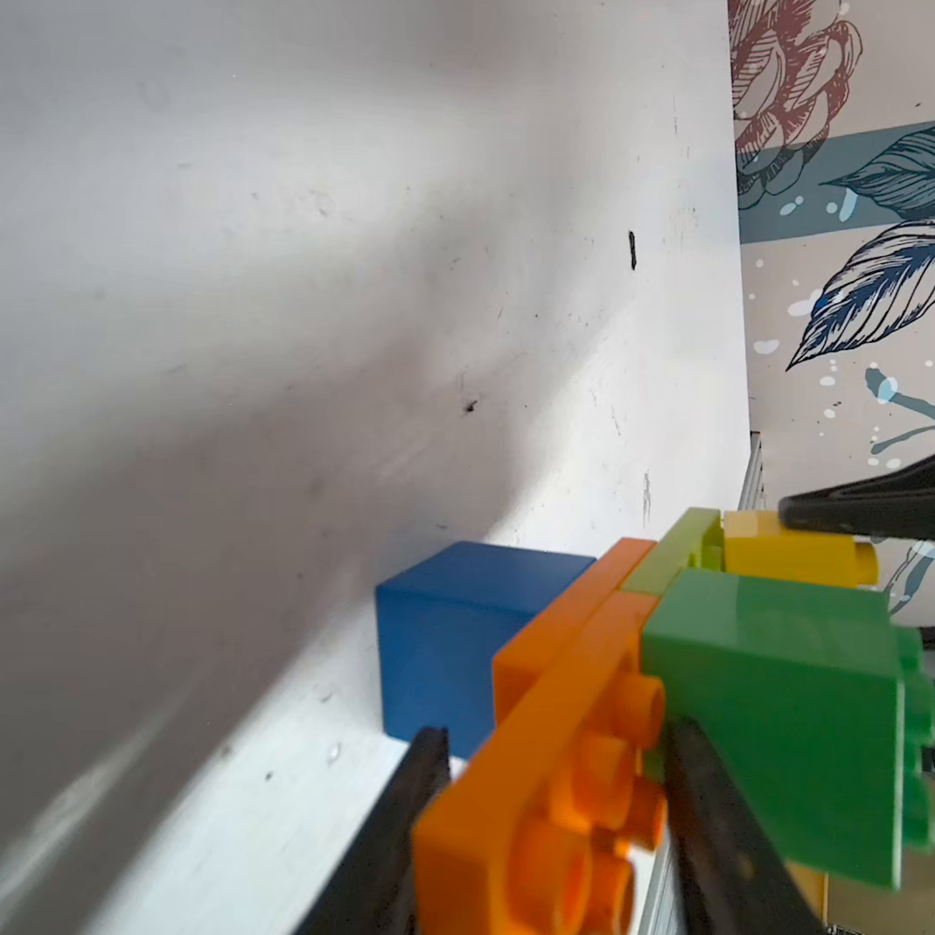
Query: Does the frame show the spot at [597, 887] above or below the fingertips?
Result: In the frame, the spot at [597, 887] is below the fingertips.
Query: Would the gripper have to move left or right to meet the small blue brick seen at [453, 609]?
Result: Going by the photo, left.
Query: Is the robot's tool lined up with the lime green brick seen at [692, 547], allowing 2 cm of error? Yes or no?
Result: no
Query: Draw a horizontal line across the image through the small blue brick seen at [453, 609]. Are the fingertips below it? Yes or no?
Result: Yes.
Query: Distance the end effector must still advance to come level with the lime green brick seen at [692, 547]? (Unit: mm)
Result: 44 mm or so.
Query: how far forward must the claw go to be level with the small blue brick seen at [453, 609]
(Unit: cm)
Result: Roughly 2.7 cm.
